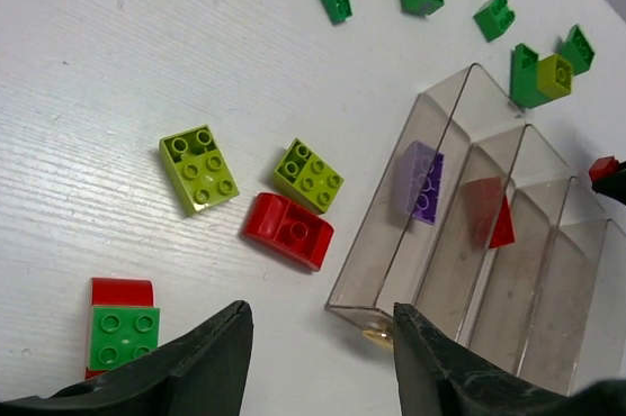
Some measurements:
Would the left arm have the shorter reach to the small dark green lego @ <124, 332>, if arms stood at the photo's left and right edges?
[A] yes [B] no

[A] yes

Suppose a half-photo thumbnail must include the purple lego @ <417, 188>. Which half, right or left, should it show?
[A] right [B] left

[A] right

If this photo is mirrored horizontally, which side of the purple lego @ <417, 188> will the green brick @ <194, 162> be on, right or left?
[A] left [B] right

[B] right

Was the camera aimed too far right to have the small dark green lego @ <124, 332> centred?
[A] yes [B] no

[A] yes

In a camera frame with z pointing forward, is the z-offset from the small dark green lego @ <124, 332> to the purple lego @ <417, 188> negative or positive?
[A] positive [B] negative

[A] positive

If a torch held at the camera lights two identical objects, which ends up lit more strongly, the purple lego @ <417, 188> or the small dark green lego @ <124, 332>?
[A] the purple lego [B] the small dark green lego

[B] the small dark green lego

